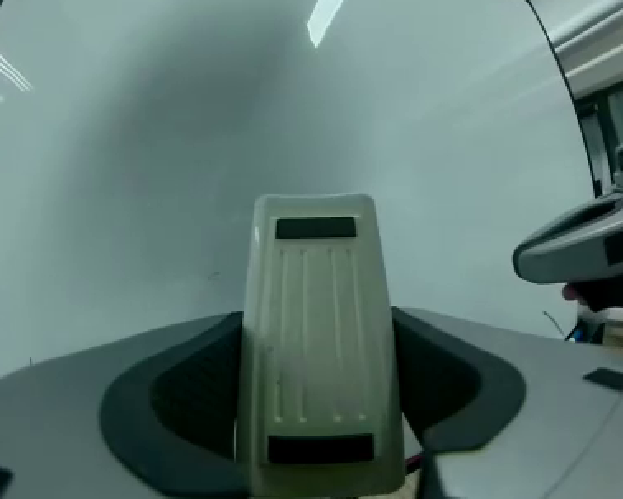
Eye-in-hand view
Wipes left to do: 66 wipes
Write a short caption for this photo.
Gripper holding a pale ribbed object
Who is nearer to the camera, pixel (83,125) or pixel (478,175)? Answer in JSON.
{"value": "pixel (83,125)"}
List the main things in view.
Pale ribbed object, gripper fingers, white glossy surface, grey device at right
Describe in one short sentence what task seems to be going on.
A gripper is holding a pale ribbed object up in front of a glossy white surface.
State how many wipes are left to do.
66 wipes
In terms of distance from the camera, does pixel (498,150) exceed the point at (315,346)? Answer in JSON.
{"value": true}
